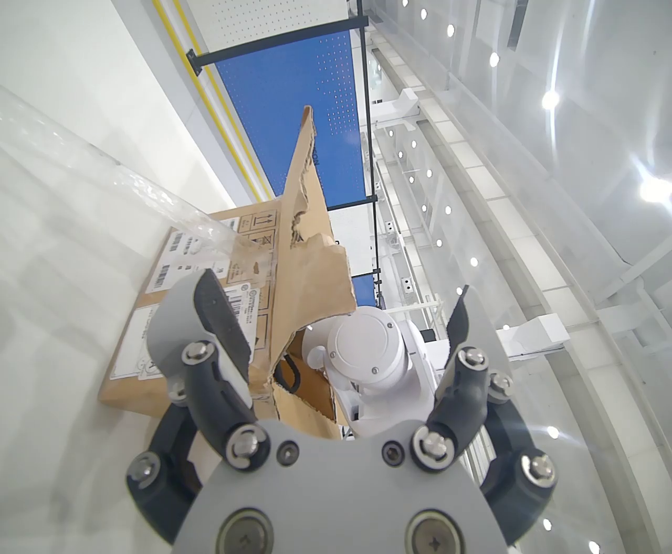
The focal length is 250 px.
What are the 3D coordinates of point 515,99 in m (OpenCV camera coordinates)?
(3.763, -3.864, 5.145)

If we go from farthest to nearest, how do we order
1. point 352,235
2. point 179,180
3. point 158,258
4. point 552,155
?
point 552,155
point 352,235
point 179,180
point 158,258

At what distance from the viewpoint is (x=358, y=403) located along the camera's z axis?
0.281m

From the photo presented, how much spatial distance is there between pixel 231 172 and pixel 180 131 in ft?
5.800

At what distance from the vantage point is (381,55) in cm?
837.4

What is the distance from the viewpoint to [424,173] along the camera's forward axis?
7.459 meters

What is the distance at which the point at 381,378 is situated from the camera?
23.1 centimetres

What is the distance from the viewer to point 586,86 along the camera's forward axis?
3.652m

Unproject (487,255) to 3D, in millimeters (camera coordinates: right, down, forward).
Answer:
(3353, -499, 5746)

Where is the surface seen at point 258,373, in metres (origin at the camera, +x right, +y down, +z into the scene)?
(-0.064, 0.073, 0.189)

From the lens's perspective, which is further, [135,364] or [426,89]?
[426,89]

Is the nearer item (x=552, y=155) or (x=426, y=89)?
(x=552, y=155)

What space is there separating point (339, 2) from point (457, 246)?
602.8 centimetres

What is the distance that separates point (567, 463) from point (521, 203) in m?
5.121

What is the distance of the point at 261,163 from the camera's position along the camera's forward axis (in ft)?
7.353

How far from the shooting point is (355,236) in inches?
128.64

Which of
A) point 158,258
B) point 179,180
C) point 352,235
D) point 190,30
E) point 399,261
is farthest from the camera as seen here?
point 399,261

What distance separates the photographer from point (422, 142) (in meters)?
7.499

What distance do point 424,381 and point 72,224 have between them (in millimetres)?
367

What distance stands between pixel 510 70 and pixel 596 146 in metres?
2.796

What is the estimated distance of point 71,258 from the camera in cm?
20.9

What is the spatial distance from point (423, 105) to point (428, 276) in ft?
16.689

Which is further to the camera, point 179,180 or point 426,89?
point 426,89
